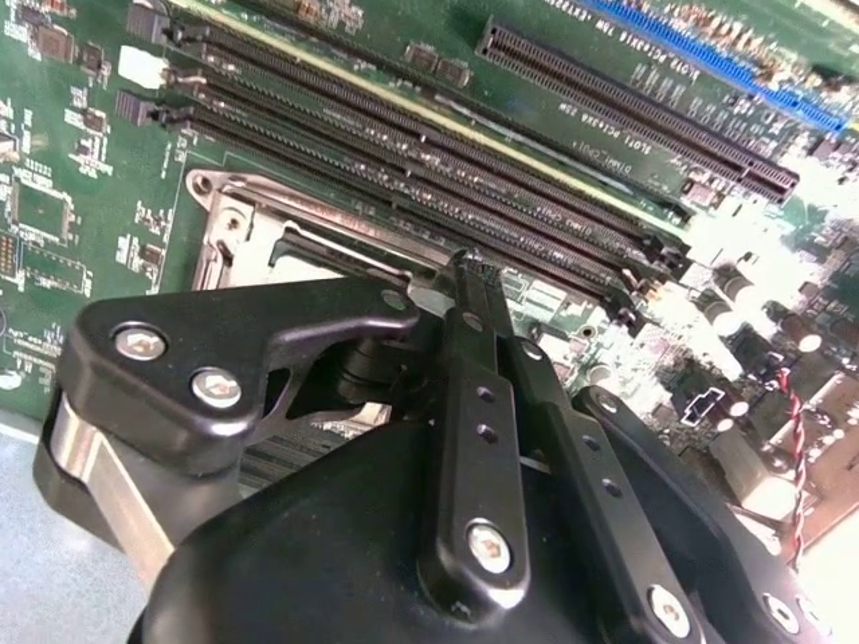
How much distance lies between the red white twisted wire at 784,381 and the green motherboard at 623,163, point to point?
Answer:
Around 3.1 inches.
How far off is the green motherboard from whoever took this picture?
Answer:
Around 5.7 inches.
